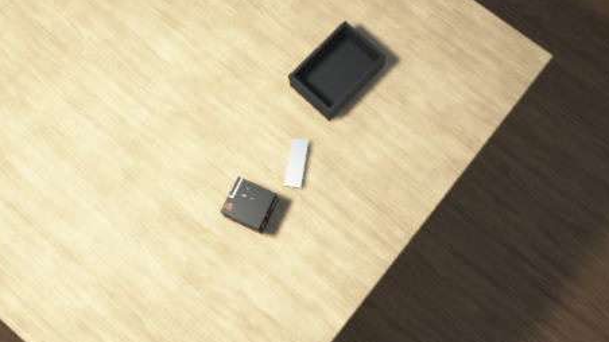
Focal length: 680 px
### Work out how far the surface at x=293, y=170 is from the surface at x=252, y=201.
3.6 inches

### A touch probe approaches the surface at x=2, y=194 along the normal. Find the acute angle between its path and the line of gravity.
0°

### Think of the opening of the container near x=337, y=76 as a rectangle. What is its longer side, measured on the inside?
4.7 inches

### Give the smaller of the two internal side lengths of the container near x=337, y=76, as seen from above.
3.1 inches

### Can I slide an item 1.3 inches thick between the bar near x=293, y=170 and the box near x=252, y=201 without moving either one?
no

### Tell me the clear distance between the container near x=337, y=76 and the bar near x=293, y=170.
1.9 inches

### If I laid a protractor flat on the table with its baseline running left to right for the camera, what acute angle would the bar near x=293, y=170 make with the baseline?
81°

